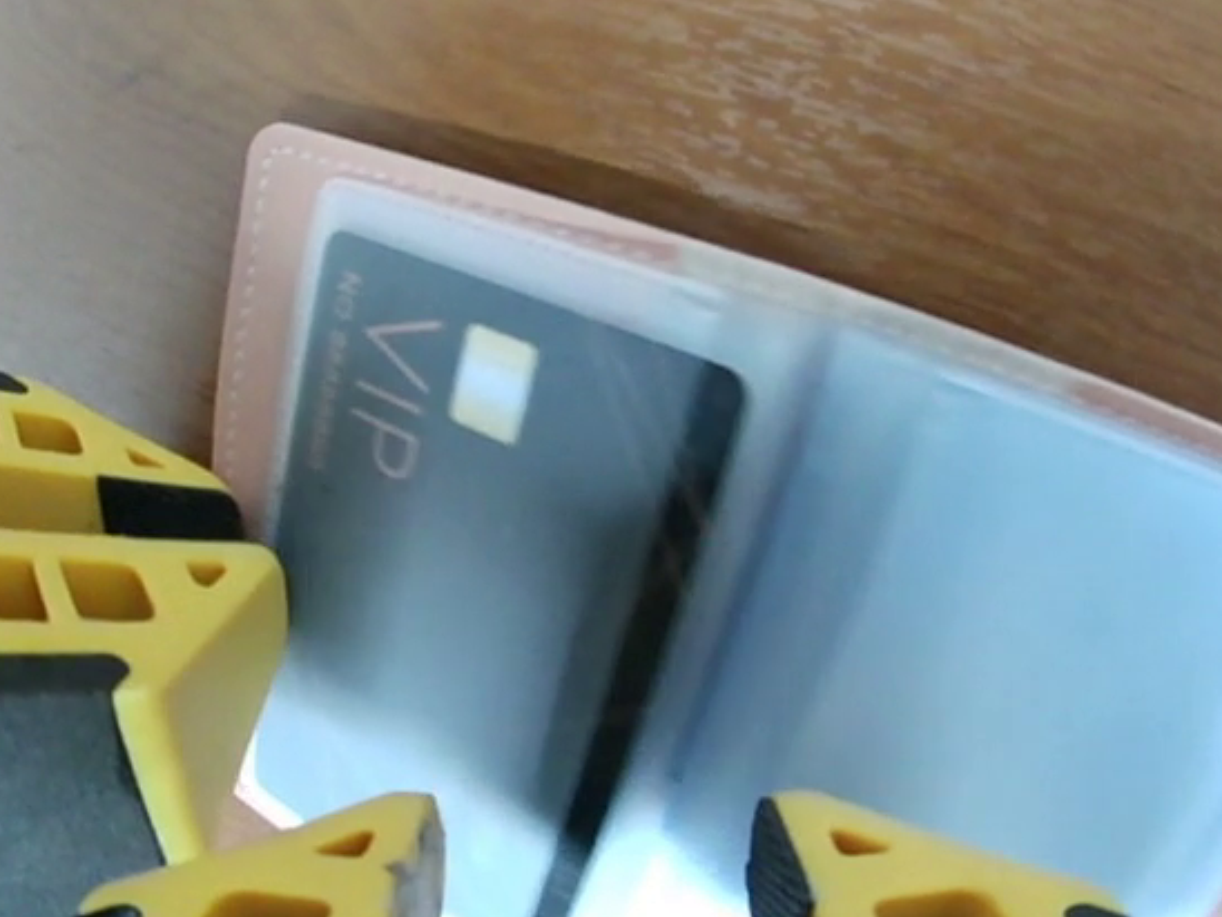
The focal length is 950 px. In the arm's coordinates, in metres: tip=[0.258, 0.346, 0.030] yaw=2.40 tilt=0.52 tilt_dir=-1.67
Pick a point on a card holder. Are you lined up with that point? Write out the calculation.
Card holder: at (248, 271)
Spot straight below the gripper: (695, 738)
Error right in the picture: about -0.064 m
Error up in the picture: about 0.057 m
Picture right, in the arm's axes = (cos(yaw), sin(yaw)) = (cos(2.40), sin(2.40)) = (-0.737, 0.675)
Picture up, in the arm's axes = (-sin(yaw), cos(yaw)) = (-0.675, -0.737)
Move = error right * picture right + error up * picture up = -0.064 * (-0.737, 0.675) + 0.057 * (-0.675, -0.737) = (0.009, -0.085) m
Target = tip + move = (0.258, 0.346) + (0.009, -0.085) = (0.267, 0.261) m
Length of the move = sqrt(0.009^2 + (-0.085)^2) = 0.085 m
Lined up (within 0.02 m)? 0.085 >= 0.02, so no
